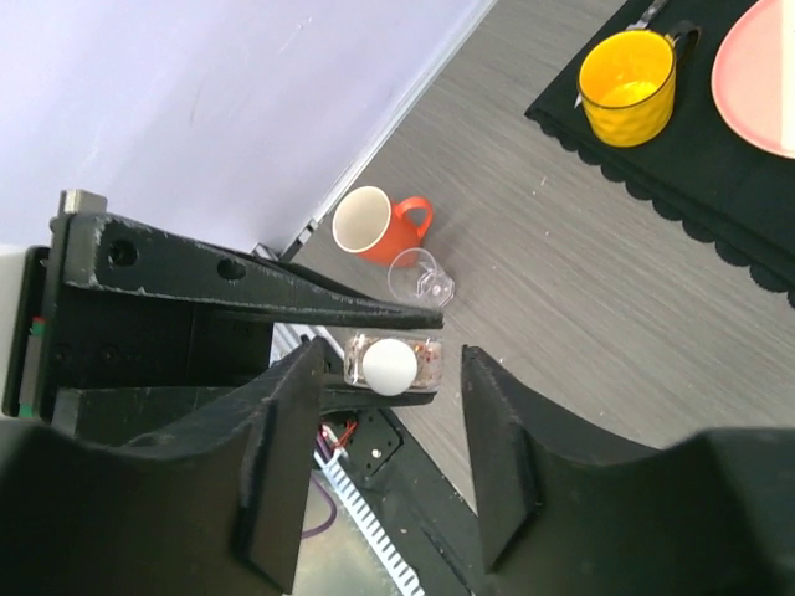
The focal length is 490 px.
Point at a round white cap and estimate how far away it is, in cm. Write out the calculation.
Position in the image: (390, 360)
Edge pixels: (370, 347), (409, 387)
Size in pixels = √((409 − 370)² + (387 − 347)²) = 56 px
True size ≈ 1.9 cm
Distance = focal length × true size / size in pixels = 490 × 1.9 / 56 = 16.6 cm
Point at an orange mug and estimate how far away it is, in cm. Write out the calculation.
Position in the image: (374, 229)
Edge pixels: (337, 209), (422, 238)
Size in pixels = √((422 − 337)² + (238 − 209)²) = 90 px
True size ≈ 11.1 cm
Distance = focal length × true size / size in pixels = 490 × 11.1 / 90 = 60.4 cm
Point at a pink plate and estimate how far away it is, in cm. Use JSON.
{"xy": [754, 61], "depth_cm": 48.6}
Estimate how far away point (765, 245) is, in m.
0.448
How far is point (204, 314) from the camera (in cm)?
18.2
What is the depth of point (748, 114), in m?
0.476
